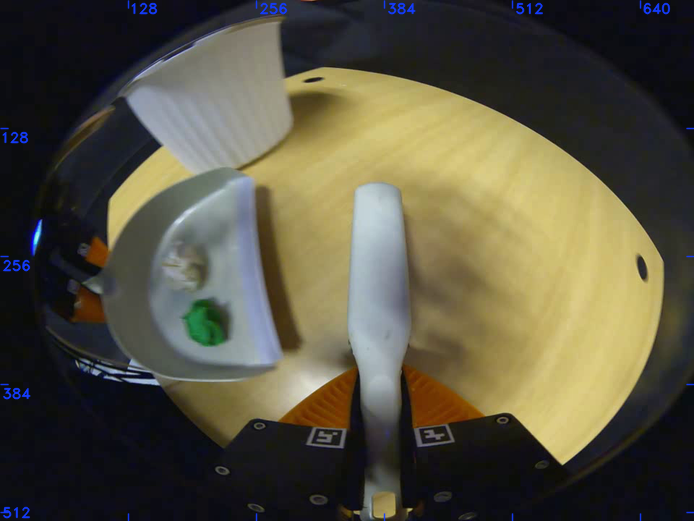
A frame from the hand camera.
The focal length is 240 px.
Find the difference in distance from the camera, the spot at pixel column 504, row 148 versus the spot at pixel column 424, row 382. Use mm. Approximately 123 mm.
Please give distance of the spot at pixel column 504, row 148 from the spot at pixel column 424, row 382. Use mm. Approximately 313 mm.
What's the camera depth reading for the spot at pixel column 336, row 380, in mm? Approximately 112 mm.
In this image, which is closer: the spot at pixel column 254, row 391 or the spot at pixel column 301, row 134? The spot at pixel column 254, row 391.
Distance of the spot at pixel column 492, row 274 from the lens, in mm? Approximately 167 mm.
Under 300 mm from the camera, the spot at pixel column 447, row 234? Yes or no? Yes.
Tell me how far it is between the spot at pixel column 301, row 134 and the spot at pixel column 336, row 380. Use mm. Approximately 307 mm.
